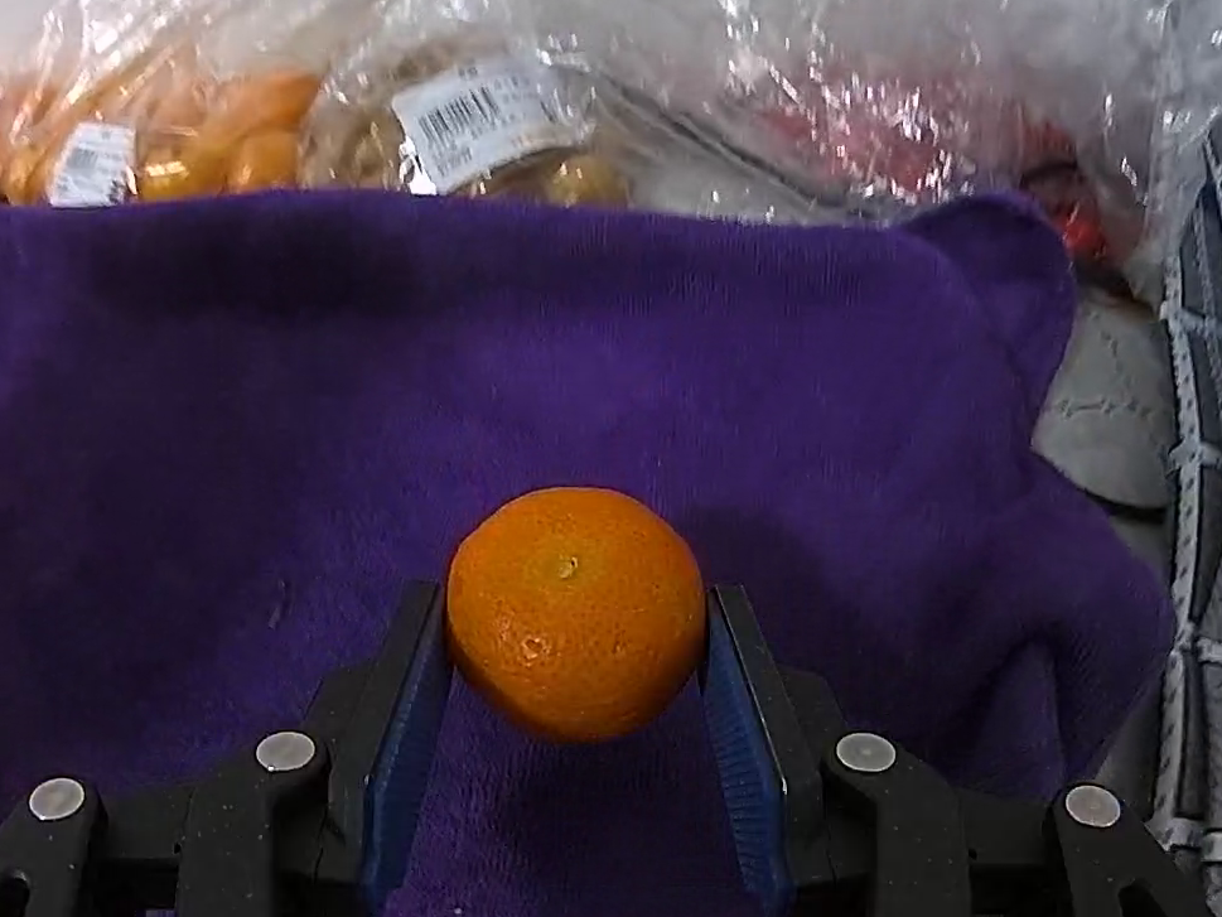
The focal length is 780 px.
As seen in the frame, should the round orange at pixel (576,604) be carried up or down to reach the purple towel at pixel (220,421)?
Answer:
up
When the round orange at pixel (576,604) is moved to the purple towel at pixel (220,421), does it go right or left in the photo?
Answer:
left
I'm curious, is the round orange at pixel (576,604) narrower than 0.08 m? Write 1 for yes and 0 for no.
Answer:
1
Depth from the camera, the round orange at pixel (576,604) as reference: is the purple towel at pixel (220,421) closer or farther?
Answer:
farther
